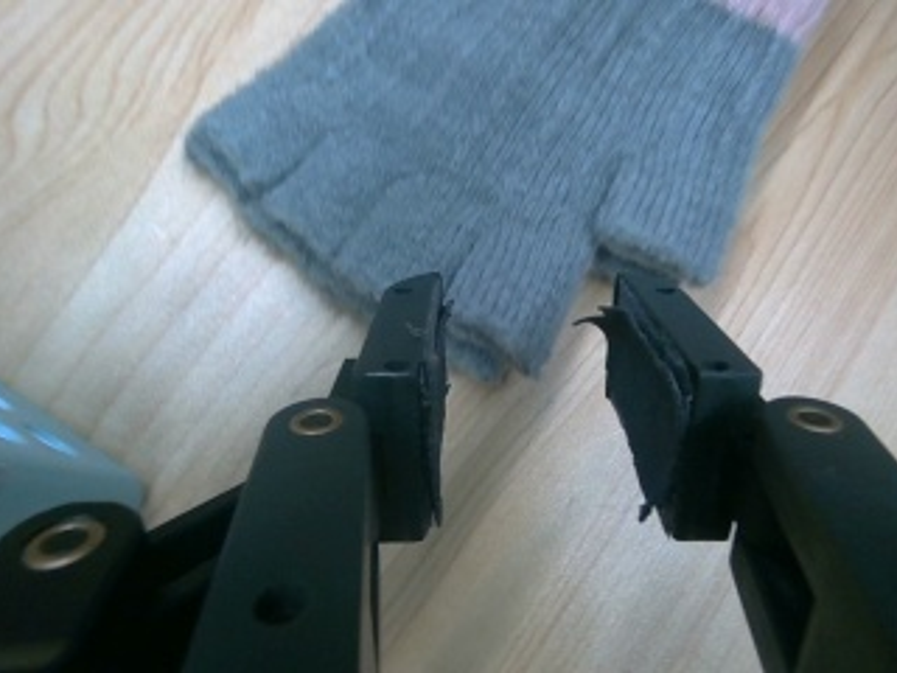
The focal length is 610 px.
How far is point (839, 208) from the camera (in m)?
0.161
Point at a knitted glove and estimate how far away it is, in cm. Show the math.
Pixel: (505, 141)
Edge pixels: (228, 189), (741, 189)
Size in the image = 741 - 228 = 513 px
Actual size ~ 12.3 cm
Depth = focal length * actual size / size in the image = 610 * 12.3 / 513 = 14.6 cm
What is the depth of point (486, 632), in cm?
12.5
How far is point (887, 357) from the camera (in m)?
0.150
